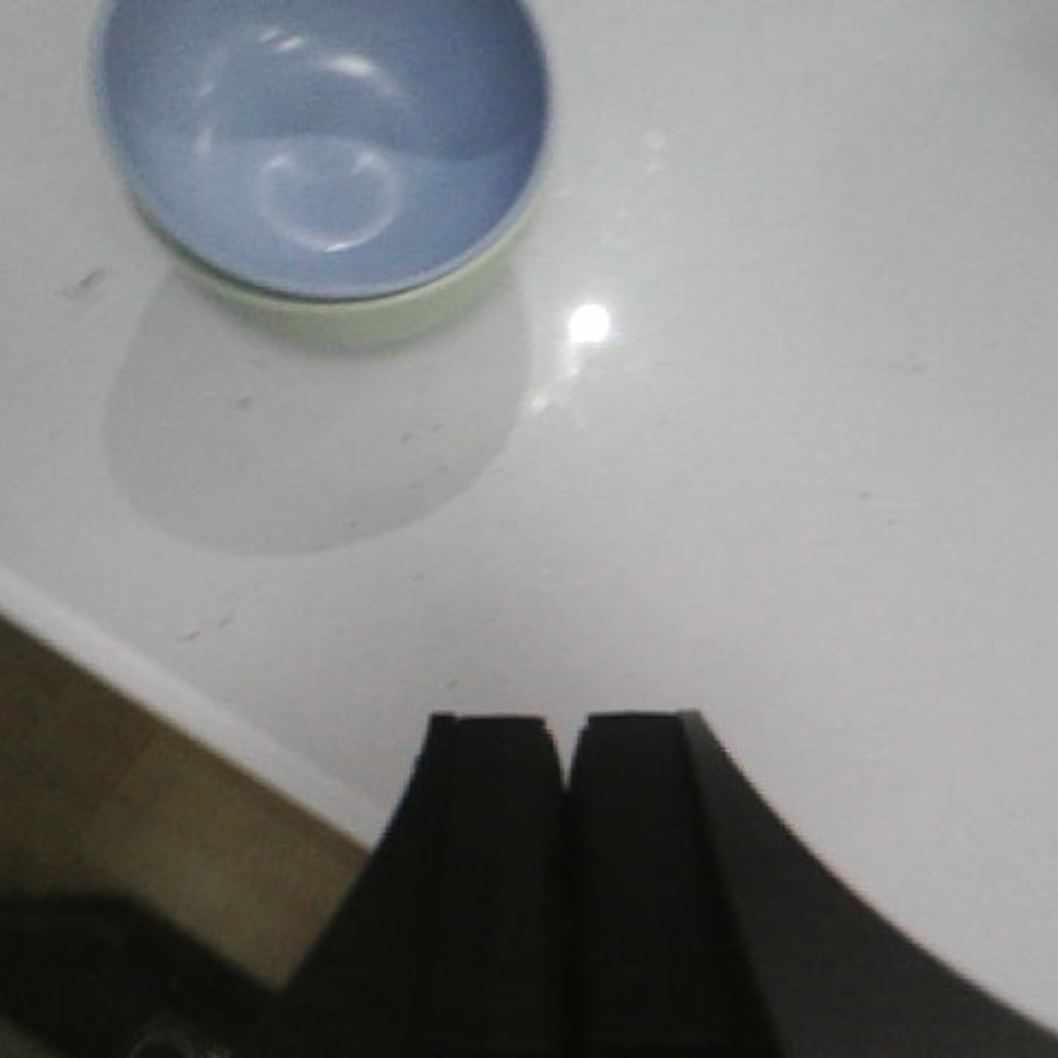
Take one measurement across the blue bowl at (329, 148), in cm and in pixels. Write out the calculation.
Actual size ≈ 12.7 cm
Opposite edges: (113, 149), (543, 149)
Apparent size = 543 - 113 = 430 px
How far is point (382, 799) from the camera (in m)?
0.317
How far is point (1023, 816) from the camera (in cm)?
32.3
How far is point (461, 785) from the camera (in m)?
0.099
